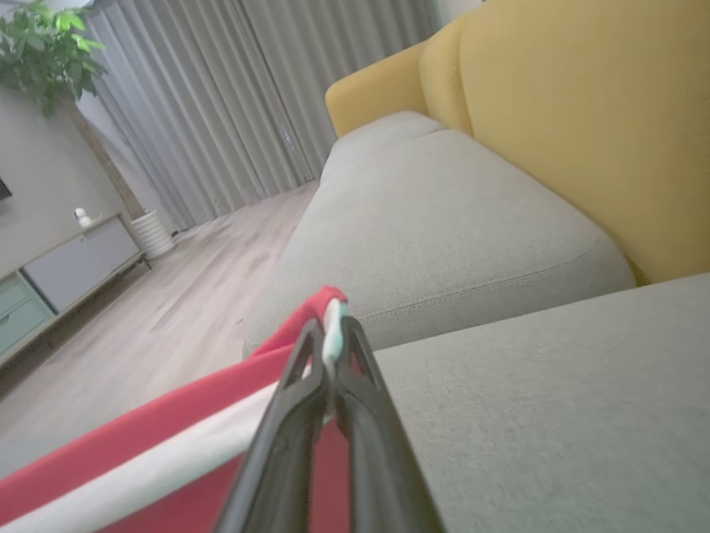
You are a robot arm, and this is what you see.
what is distance of the spot at column 682, row 163 to the camera
In metres, please.
About 0.412 meters.
camera to the spot at column 595, row 142 distance pls
In metres, please.
About 0.547 meters.
Camera distance of the spot at column 512, row 283? In metres, please.
About 0.478 meters.
What's nearer the camera in this picture, the spot at column 122, row 445 or the spot at column 588, row 230?
The spot at column 122, row 445.
What's the z-distance of the spot at column 379, row 232 from the camera? In metres, please.
About 0.670 meters.
How far would I have to move to get from the spot at column 682, row 163 to the spot at column 379, row 232 in a straight line? In metres, please.
About 0.396 meters.
